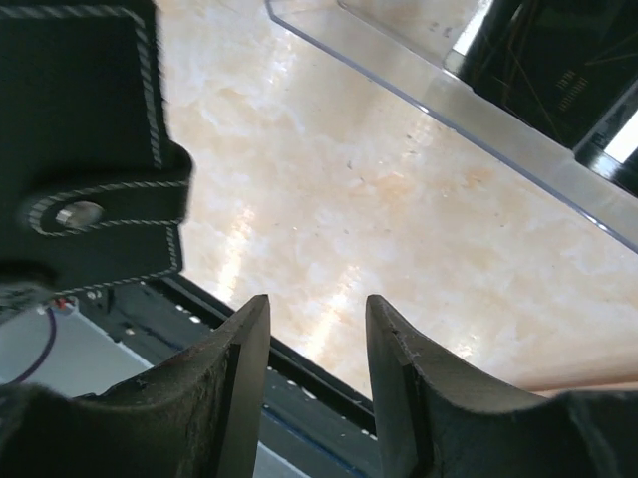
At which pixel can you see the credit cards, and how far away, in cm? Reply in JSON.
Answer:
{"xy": [604, 90], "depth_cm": 17.5}

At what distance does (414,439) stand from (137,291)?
407 mm

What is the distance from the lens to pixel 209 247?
35.0 centimetres

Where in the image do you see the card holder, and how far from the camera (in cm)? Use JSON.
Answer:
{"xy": [26, 130], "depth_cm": 9.4}

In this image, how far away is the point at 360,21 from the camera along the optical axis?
215 mm

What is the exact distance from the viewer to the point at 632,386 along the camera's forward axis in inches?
9.21

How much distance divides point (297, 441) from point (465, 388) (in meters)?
0.392

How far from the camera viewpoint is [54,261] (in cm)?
12.6

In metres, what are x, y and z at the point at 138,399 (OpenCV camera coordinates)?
(-0.026, 0.023, 0.063)

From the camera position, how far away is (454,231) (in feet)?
0.811

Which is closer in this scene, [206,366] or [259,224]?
[206,366]

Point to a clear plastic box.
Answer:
(544,179)

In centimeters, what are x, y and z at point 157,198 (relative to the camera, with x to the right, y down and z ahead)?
(-4.5, -1.1, 12.2)

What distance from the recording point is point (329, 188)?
10.68 inches

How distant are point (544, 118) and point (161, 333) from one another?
390 mm

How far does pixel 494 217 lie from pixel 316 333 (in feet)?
0.558

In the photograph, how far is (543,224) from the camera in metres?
0.222

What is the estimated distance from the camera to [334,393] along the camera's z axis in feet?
1.230

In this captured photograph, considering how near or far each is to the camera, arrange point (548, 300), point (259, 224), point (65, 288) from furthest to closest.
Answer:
point (259, 224)
point (548, 300)
point (65, 288)

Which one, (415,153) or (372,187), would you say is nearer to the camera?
(415,153)
